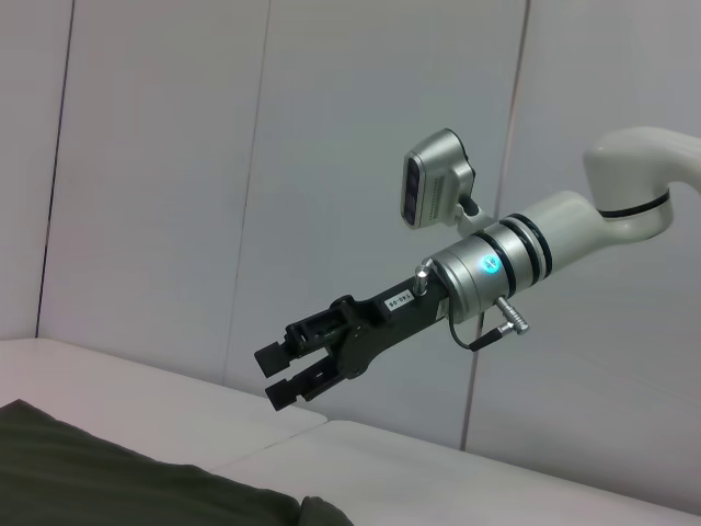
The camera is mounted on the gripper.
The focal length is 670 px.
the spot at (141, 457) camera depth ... 0.647 m
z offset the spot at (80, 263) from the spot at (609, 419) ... 0.339 m
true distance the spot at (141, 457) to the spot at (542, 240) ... 0.423 m
